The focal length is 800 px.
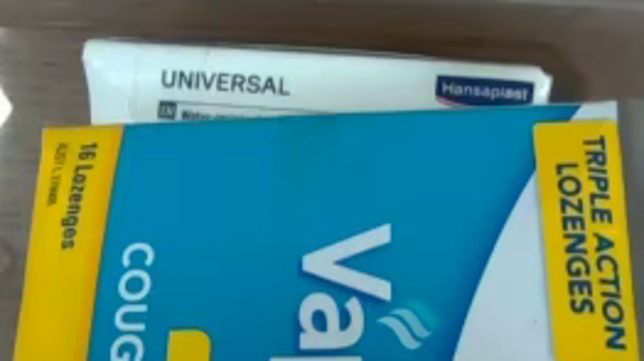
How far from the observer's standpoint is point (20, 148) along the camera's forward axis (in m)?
0.194

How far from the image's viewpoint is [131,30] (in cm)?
18.8

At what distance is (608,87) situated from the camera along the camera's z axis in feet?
0.591

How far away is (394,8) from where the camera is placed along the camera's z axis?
0.182 meters

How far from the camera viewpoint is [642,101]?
180mm

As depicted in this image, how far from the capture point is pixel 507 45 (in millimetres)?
181

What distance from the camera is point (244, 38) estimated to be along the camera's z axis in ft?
0.610

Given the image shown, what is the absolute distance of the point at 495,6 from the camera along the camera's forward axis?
0.180 m

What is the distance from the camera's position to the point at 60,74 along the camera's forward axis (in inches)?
7.51
